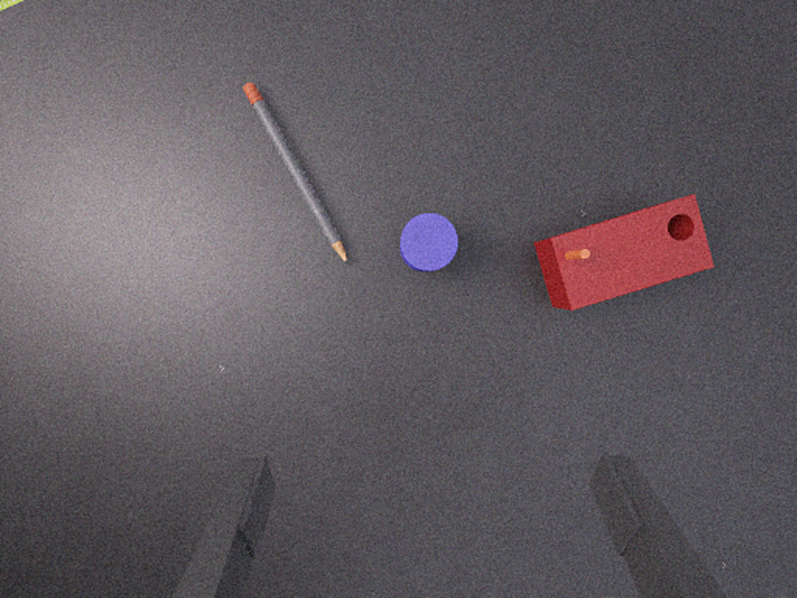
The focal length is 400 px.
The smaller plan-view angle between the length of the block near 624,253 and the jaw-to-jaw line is 17 deg.
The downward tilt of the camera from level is 87 deg.
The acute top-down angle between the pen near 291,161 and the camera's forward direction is 27 deg.
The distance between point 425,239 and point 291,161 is 12 centimetres.
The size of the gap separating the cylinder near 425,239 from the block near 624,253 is 6 centimetres.
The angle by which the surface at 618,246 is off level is 0 deg.
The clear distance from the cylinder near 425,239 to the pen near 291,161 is 4 centimetres.
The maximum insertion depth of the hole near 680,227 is 2 centimetres.
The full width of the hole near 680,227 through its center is 2 centimetres.
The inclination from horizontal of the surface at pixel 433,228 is 0 deg.
